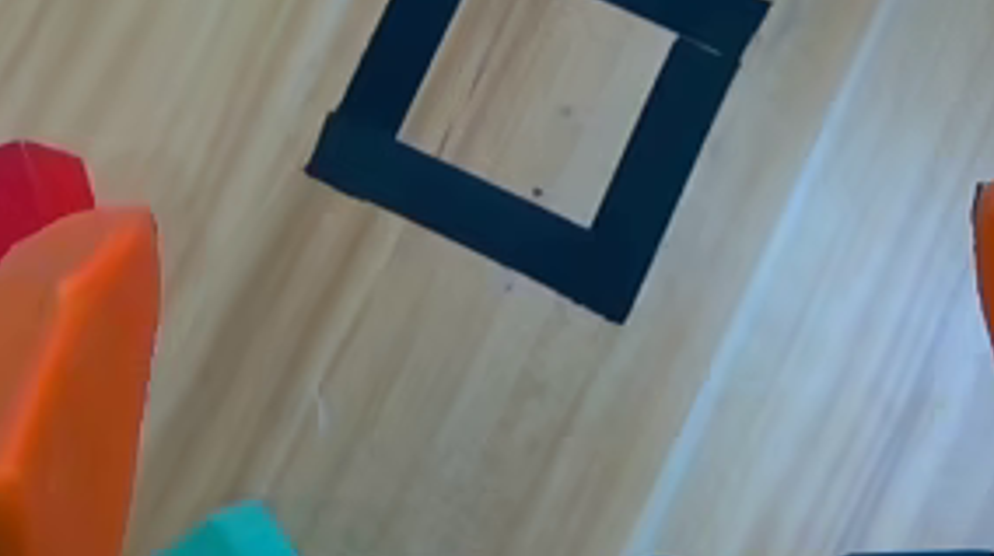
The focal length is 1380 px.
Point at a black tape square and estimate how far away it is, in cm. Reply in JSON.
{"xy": [600, 260], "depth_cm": 39.1}
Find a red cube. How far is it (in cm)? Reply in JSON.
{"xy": [1, 194], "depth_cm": 37.7}
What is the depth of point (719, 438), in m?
0.38
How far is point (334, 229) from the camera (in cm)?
40.4
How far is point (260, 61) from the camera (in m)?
0.41
